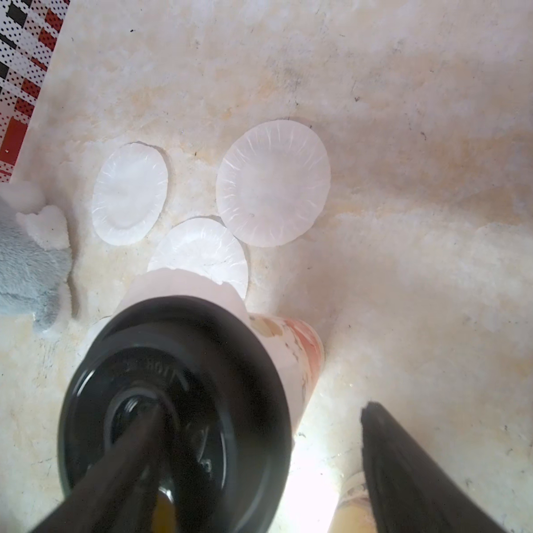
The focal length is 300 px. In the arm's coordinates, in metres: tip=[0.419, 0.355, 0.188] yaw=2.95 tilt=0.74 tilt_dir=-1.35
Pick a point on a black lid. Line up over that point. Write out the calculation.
Black lid: pixel (223, 364)
Going straight down, the gripper lands at: (262, 432)
Error right in the image ~ -0.008 m
Error up in the image ~ 0.020 m
Image right, in the arm's axes = (cos(yaw), sin(yaw)) = (cos(2.95), sin(2.95)) = (-0.982, 0.190)
Image up, in the arm's axes = (-sin(yaw), cos(yaw)) = (-0.190, -0.982)
Move = error right * image right + error up * image up = -0.008 * (-0.982, 0.190) + 0.020 * (-0.190, -0.982) = (0.004, -0.021) m
Goal = tip + move = (0.419, 0.355) + (0.004, -0.021) = (0.423, 0.334) m
Distance to move = sqrt(0.004**2 + (-0.021)**2) = 0.021 m
Already lined up (within 0.02 m)? 0.021 >= 0.02, so no
